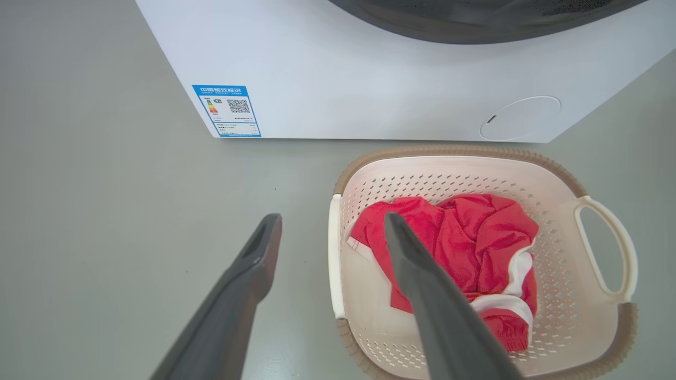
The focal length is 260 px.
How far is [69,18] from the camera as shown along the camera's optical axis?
23.34 inches

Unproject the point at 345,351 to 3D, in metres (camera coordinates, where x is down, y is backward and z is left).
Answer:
(0.198, -0.339, -0.008)

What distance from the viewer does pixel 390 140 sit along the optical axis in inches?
18.32

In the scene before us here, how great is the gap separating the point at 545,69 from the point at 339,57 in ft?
0.864

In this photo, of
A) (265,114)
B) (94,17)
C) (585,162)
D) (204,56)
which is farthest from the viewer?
(94,17)

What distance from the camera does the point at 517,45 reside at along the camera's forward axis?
288 mm

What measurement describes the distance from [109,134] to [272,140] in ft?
0.992

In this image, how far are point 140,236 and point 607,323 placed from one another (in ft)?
1.952

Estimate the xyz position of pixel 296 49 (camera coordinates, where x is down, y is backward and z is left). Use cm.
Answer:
(-17.1, -28.9, 4.8)

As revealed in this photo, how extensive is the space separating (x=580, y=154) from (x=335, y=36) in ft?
1.772

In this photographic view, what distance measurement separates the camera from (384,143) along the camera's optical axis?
0.462 m

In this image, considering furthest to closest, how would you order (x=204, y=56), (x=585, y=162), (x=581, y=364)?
(x=585, y=162)
(x=204, y=56)
(x=581, y=364)

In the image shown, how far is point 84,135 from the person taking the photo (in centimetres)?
45.5

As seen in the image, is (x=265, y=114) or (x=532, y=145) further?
(x=532, y=145)

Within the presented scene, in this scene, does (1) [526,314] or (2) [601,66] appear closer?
(1) [526,314]

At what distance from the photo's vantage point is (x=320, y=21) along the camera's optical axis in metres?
0.260

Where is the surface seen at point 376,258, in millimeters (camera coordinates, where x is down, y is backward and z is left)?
(83, -378, -56)

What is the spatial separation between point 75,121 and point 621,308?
2.789 ft

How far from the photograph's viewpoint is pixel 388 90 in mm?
348

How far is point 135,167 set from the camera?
0.434 metres

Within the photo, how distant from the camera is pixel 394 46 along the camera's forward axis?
0.287 metres

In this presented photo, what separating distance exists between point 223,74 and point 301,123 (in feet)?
0.428

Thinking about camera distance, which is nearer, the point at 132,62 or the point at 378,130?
the point at 378,130
